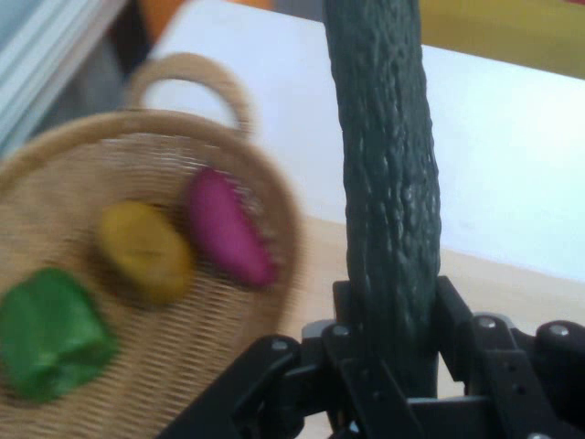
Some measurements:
The depth of pixel (543, 179) is 0.513 m.
Relative to the camera, pixel (427, 294) sits at a depth of 0.160 m.
The front-to-back separation from pixel (533, 343) back to pixel (270, 65) is 0.428 m.
The actual distance between pixel (543, 179) and pixel (427, 294) is close to 0.406 m.
The picture puts pixel (452, 214) at a depth of 0.494 m.
